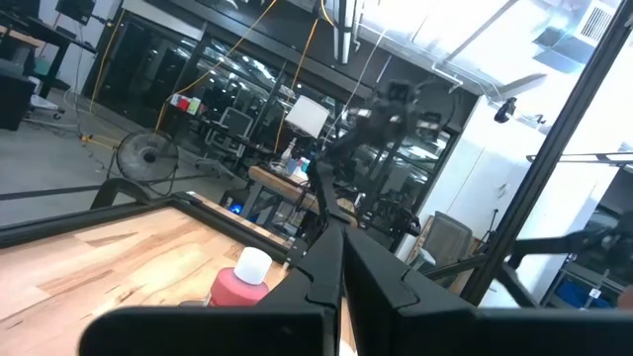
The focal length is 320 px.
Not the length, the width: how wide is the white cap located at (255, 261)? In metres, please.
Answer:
0.026 metres.
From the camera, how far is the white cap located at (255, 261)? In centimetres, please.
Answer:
27.1 centimetres.
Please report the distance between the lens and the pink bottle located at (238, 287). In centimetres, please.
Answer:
26.1 centimetres.
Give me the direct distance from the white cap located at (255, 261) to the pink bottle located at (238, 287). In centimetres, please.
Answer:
2.4 centimetres.
